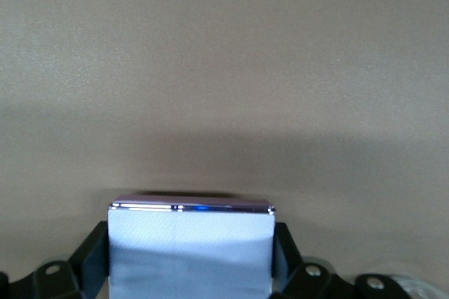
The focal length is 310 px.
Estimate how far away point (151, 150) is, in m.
0.159
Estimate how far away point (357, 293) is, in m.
0.100
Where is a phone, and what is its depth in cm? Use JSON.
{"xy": [186, 253], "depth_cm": 13.6}
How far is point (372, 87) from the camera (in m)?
0.166
